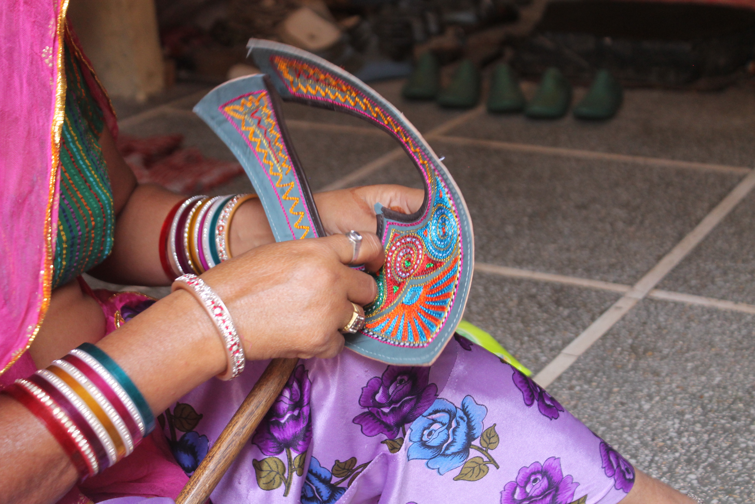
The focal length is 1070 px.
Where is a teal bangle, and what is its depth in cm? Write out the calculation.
Location: (123, 383)
Opposite edges: (90, 343), (154, 427)
Span in pixels = √((154 − 90)² + (427 − 343)²) = 106 px
Actual span ≈ 6.2 cm
Distance from the camera = focal length × actual span / span in pixels = 1070 × 6.2 / 106 = 62.6 cm
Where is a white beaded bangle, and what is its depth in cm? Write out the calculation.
Location: (217, 320)
Opposite edges: (189, 273), (243, 369)
Span in pixels = √((243 − 189)² + (369 − 273)²) = 110 px
Actual span ≈ 6.6 cm
Distance from the camera = focal length × actual span / span in pixels = 1070 × 6.6 / 110 = 64.2 cm
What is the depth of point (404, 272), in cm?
73.9
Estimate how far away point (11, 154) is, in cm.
66.2
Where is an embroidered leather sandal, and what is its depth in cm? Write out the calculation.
Location: (293, 211)
Opposite edges: (248, 44), (454, 327)
Span in pixels = √((454 − 248)² + (327 − 44)²) = 350 px
Actual span ≈ 23.9 cm
Distance from the camera = focal length × actual span / span in pixels = 1070 × 23.9 / 350 = 73.1 cm
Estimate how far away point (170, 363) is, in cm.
63.5
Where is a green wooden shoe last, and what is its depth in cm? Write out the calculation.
Location: (550, 97)
Opposite edges: (538, 118), (562, 74)
Span in pixels = √((562 − 538)² + (118 − 74)²) = 50 px
Actual span ≈ 9.7 cm
Distance from the camera = focal length × actual span / span in pixels = 1070 × 9.7 / 50 = 207.6 cm
